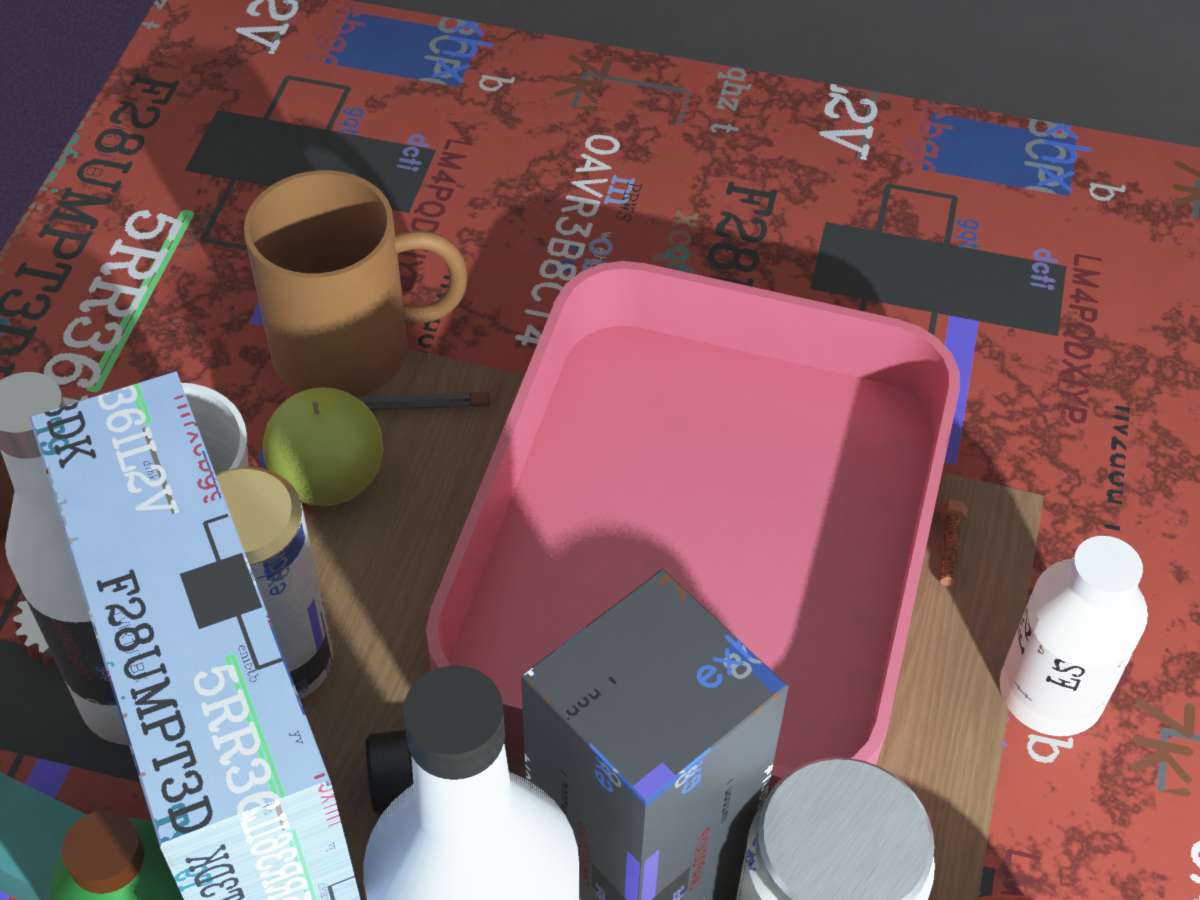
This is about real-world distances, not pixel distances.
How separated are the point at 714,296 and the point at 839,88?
24.2cm

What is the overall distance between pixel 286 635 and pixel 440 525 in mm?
139

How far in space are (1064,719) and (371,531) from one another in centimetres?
36.4

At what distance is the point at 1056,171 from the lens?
1.093 meters

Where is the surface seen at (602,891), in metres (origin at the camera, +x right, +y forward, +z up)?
(0.001, 0.720, -0.181)

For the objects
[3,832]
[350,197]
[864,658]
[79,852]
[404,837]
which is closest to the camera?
[404,837]

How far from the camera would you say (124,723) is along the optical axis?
0.550 metres

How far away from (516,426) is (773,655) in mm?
176

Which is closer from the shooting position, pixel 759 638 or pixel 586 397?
pixel 759 638

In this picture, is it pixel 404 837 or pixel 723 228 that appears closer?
pixel 404 837

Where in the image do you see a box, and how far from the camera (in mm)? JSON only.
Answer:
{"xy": [192, 652], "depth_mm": 565}

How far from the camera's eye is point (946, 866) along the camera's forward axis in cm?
81.7

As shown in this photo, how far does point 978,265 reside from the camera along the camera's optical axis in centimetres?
104.4

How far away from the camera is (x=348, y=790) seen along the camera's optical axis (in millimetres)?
836

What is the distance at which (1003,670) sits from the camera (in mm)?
869

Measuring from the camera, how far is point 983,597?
0.905 m

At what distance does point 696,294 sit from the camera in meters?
0.971

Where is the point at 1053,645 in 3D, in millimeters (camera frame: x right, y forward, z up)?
(208, 803, -90)
